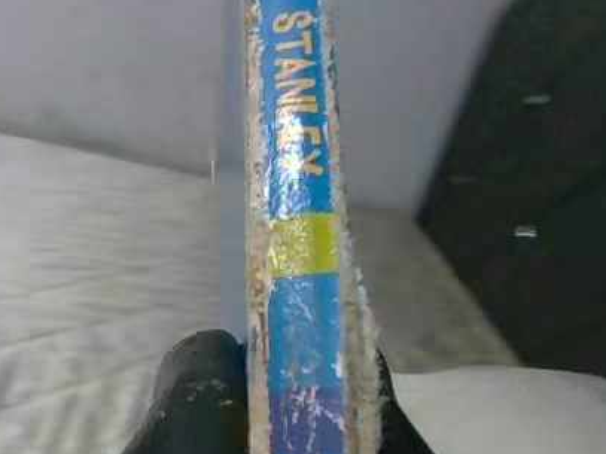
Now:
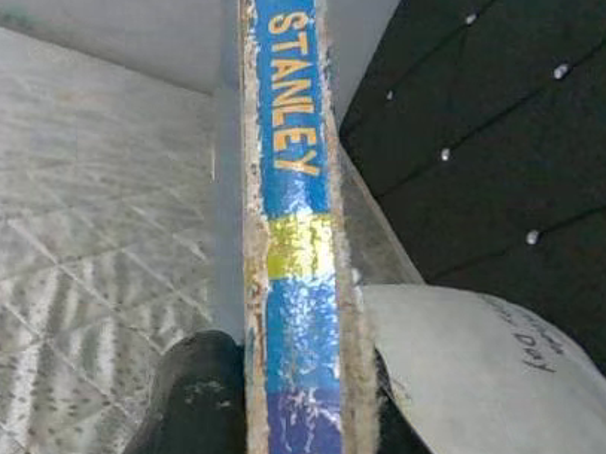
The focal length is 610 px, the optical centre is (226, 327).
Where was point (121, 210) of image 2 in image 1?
[201, 309]
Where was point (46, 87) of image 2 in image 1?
[134, 201]
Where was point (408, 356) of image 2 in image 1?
[497, 443]
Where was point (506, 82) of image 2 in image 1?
[584, 155]
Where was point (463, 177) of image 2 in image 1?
[549, 252]
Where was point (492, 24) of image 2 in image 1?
[562, 101]
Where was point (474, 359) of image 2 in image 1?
[570, 444]
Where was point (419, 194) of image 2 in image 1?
[504, 272]
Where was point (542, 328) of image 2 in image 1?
out of view
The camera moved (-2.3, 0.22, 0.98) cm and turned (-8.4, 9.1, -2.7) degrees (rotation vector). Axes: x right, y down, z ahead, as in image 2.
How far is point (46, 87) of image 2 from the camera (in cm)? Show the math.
Match in image 1: (134, 201)
Lens distortion: small
With the camera's turn undone = (134, 201) rotated by (8.4, -9.1, 2.7) degrees = (34, 90)
Parallax in x = 34 - 46 = -12 px
Pixels from centre = 34 - 226 = -192 px
Depth = (focal length * move right - pixels from centre * move ahead) / parallax = (610 * (-2.3) - (-192) * 0.98) / (-12) = (-1403 - (-188.16)) / (-12) = -1214.84 / (-12) = 101.2 cm
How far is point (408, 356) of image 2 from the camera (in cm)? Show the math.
Match in image 1: (497, 443)
Lens distortion: small
With the camera's turn undone = (497, 443) rotated by (8.4, -9.1, 2.7) degrees = (381, 358)
Parallax in x = 381 - 408 = -27 px
Pixels from centre = 381 - 226 = 155 px
Depth = (focal length * move right - pixels from centre * move ahead) / parallax = (610 * (-2.3) - 155 * 0.98) / (-27) = (-1403 - 151.9) / (-27) = -1554.9 / (-27) = 57.6 cm
